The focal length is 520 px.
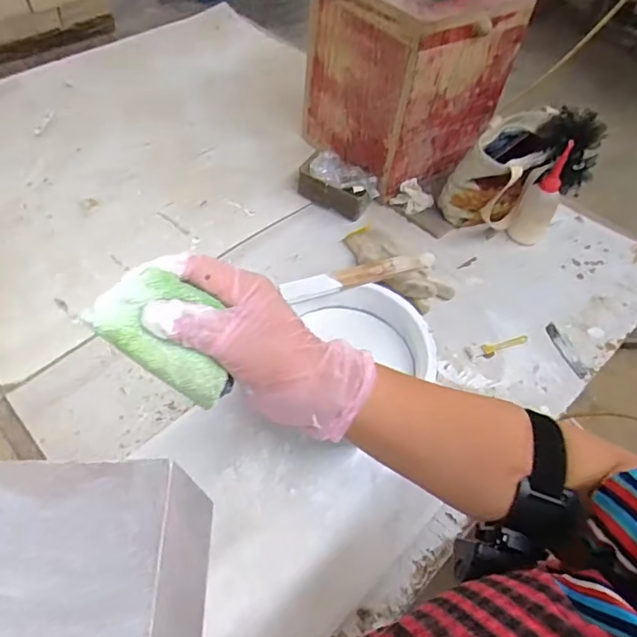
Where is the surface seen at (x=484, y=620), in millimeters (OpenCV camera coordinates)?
(79, 143, 244)

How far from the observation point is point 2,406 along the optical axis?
2.142ft

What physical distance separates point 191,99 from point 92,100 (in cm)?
20.3

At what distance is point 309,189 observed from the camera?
0.899 meters

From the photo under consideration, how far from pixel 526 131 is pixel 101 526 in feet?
2.820

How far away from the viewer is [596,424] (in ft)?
4.102

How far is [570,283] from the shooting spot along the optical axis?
0.835m

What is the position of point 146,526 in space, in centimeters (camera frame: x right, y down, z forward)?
(-8.0, 9.7, 24.0)

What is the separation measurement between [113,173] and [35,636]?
0.843 metres

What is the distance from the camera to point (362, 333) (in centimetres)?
79.4

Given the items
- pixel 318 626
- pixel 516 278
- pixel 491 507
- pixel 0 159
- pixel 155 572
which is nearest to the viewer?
pixel 155 572

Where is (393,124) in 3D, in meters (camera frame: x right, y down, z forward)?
(0.119, -0.307, 0.814)

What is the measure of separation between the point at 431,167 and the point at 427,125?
101 mm

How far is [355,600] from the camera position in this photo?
541mm

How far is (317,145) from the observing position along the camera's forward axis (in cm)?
99.7

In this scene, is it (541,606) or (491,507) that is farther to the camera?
(491,507)

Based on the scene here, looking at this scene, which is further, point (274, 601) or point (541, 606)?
point (274, 601)

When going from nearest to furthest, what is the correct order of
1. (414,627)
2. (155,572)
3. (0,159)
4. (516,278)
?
(155,572), (414,627), (516,278), (0,159)

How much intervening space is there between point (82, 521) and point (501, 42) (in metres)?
0.876

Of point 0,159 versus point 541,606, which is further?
point 0,159

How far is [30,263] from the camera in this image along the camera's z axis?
787 millimetres

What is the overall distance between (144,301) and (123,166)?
0.759m

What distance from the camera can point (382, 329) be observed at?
0.744 m
